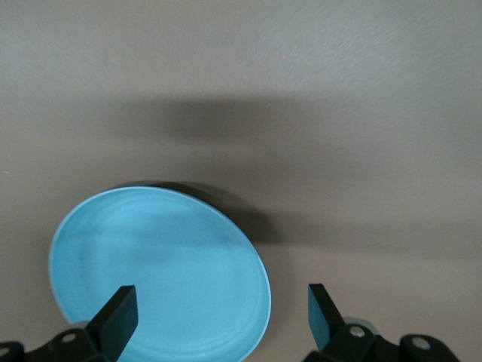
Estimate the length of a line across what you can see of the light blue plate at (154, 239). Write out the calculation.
Actual size ~ 20.0 cm
Edge pixels: (50, 274), (266, 274)
Apparent size = 266 - 50 = 216 px
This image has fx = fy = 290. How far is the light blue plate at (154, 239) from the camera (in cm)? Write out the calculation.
Depth = focal length * actual size / apparent size = 290 * 20.0 / 216 = 26.9 cm
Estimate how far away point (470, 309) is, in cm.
24.3
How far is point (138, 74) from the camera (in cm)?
21.9
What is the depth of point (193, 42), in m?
0.207
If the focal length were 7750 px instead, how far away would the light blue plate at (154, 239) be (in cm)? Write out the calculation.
Depth = focal length * actual size / apparent size = 7750 * 20.0 / 216 = 717.6 cm
